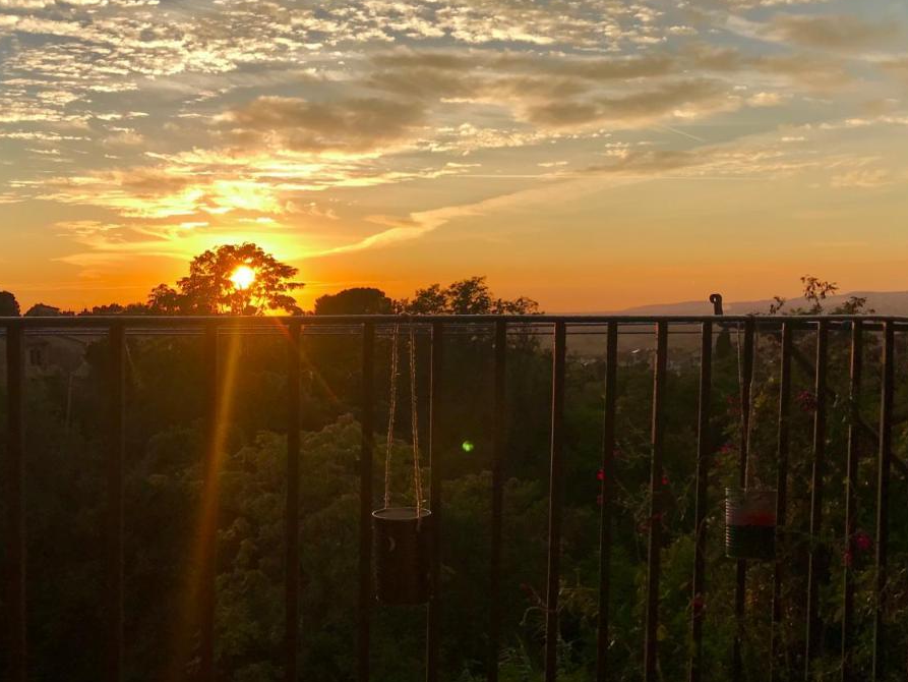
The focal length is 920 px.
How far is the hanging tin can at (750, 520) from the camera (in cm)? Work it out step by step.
Opposite edges: (750, 489), (750, 559)
Physical span ≈ 16.4 cm
Span in pixels = 559 - 489 = 70 px
Distance = focal length * physical span / span in pixels = 920 * 16.4 / 70 = 215.5 cm
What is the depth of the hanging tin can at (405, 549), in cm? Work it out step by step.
Opposite edges: (401, 506), (401, 604)
Physical span ≈ 17.7 cm
Span in pixels = 604 - 506 = 98 px
Distance = focal length * physical span / span in pixels = 920 * 17.7 / 98 = 166.2 cm
